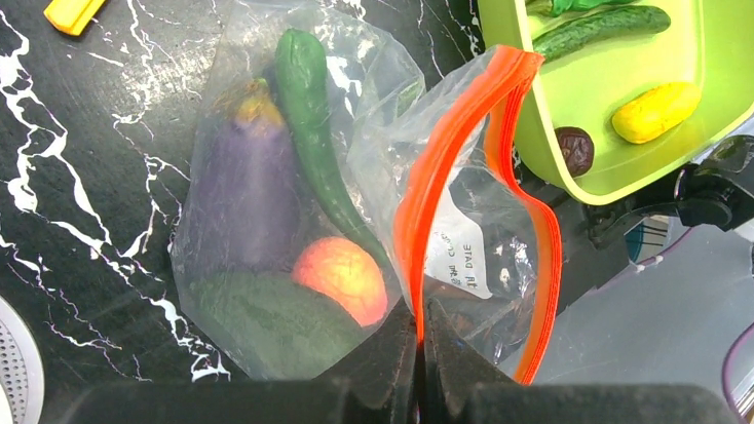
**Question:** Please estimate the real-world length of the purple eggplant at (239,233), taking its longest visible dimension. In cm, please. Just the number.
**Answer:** 12.7

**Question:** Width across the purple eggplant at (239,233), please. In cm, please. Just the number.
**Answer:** 7.1

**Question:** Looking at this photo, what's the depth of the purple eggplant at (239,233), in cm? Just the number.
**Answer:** 32.1

